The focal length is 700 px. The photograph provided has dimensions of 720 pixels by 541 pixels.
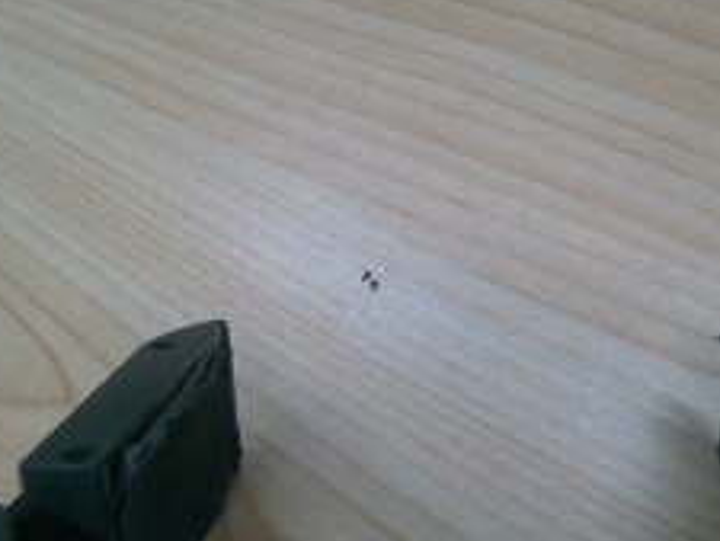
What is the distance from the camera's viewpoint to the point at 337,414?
4.17 inches

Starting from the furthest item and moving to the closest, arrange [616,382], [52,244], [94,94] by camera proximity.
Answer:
1. [94,94]
2. [52,244]
3. [616,382]

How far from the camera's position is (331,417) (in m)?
0.106

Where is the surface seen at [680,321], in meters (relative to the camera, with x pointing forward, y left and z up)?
(0.109, -0.052, -0.008)

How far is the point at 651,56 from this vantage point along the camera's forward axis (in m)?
0.144

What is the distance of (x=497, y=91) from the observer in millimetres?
142

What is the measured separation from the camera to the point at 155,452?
66 mm

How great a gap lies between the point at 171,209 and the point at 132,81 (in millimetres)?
36

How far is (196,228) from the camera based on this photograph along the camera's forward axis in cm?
12.8

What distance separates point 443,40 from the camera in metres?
0.152

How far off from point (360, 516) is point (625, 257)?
63mm

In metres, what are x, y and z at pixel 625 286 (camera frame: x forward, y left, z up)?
(0.114, -0.045, -0.003)

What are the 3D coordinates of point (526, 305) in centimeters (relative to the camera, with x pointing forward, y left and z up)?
(11.3, -2.8, -0.6)

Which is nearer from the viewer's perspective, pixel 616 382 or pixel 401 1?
pixel 616 382

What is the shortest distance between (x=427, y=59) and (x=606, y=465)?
9.1 centimetres

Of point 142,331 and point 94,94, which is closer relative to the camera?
point 142,331

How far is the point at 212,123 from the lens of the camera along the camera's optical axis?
14.3 cm

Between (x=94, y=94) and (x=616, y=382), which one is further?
(x=94, y=94)

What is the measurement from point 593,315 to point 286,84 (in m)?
0.078

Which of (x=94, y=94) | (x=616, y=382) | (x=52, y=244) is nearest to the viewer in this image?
(x=616, y=382)

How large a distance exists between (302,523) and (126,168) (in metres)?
0.077

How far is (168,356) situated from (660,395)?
0.072 meters

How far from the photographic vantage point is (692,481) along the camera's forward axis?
96 mm
